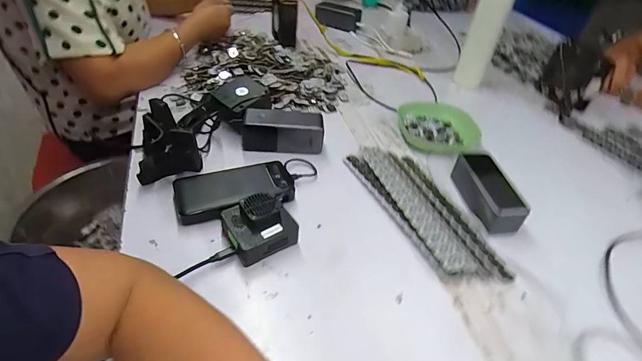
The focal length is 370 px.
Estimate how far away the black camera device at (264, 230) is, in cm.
46.2
